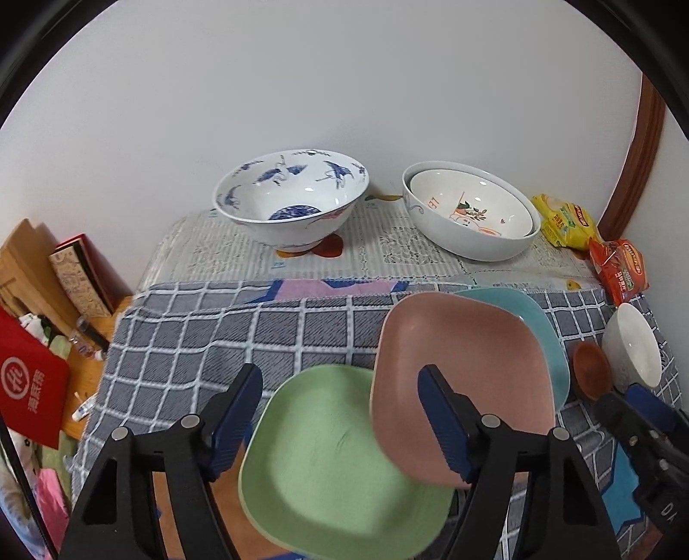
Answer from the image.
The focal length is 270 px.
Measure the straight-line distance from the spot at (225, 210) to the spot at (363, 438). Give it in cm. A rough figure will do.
Around 26 cm
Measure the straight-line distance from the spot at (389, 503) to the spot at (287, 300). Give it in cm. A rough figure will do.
Around 20 cm
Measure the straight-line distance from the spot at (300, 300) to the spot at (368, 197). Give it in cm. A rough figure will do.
Around 23 cm
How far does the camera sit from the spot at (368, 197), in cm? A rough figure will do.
Around 39 cm
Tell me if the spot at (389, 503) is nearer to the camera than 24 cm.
Yes
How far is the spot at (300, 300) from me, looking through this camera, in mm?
Around 248 mm
